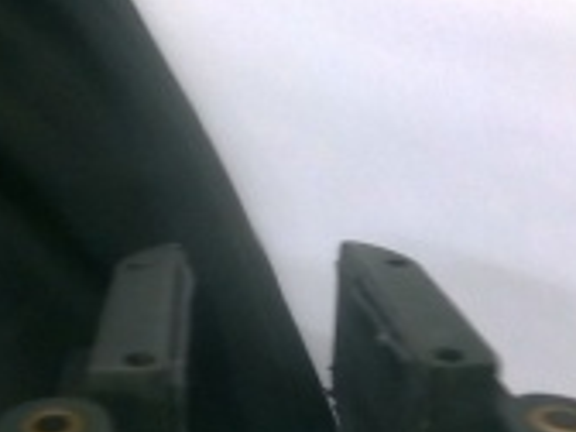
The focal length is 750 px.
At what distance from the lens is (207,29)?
0.530 feet

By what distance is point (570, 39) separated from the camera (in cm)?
15.6

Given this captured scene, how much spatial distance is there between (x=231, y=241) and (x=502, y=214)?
5.1 centimetres

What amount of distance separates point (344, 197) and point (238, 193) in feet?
0.07

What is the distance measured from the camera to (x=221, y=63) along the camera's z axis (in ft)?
0.52

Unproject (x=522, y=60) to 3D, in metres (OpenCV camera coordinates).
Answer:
(0.045, -0.030, 0.155)

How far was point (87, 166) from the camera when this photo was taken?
15.5 cm

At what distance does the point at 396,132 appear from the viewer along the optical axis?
15.2cm

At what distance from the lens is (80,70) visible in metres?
0.16

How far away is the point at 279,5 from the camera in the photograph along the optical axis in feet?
0.53

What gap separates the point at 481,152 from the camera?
0.15m

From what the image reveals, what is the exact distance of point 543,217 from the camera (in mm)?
144

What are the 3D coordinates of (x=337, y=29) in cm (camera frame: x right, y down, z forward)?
(1.0, -3.8, 15.9)

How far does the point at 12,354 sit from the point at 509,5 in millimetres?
124

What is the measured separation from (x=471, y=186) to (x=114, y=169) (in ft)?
0.23

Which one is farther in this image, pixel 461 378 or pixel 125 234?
pixel 125 234

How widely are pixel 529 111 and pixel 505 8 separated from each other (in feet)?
0.08

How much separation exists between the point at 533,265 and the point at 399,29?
55 mm

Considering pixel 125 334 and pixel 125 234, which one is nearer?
pixel 125 334

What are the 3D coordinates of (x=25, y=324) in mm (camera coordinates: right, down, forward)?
(-55, 23, 151)
